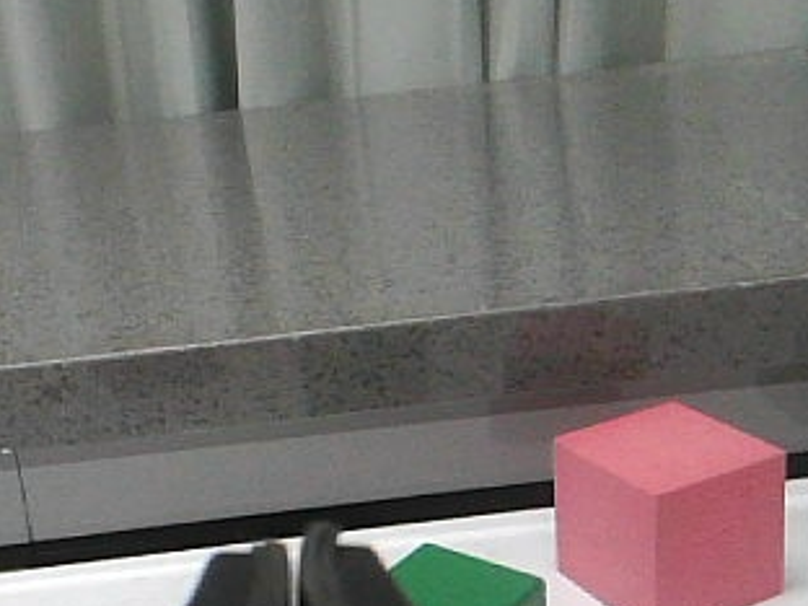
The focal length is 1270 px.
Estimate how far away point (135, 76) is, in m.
1.154
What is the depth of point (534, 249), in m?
0.616
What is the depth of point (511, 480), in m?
0.564
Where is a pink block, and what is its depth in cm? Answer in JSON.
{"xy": [669, 495], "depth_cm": 44.9}
